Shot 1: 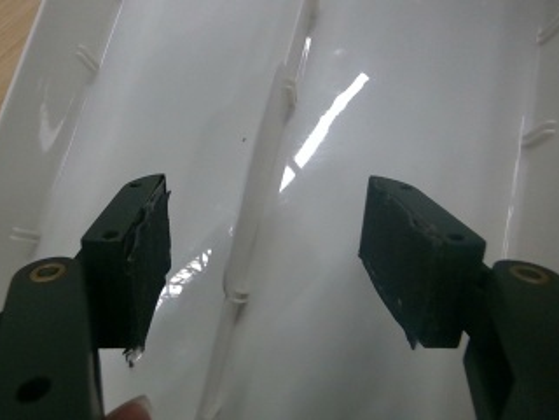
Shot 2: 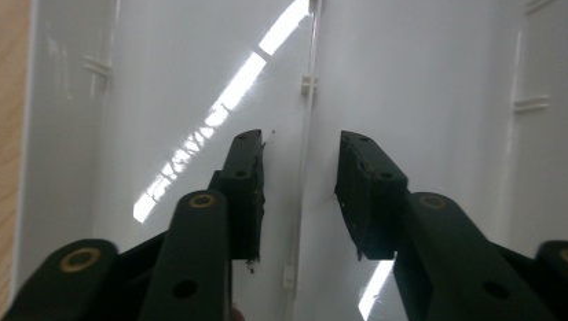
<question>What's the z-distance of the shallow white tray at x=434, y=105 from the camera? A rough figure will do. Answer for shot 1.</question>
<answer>142 millimetres</answer>
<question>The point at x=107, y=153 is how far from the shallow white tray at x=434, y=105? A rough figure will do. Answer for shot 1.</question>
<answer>125 millimetres</answer>
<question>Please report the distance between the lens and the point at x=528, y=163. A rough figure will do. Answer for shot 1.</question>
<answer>137 millimetres</answer>
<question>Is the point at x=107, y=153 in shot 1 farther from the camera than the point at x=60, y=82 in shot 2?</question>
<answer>Yes</answer>
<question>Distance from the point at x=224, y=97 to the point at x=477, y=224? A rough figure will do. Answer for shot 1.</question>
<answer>102 millimetres</answer>
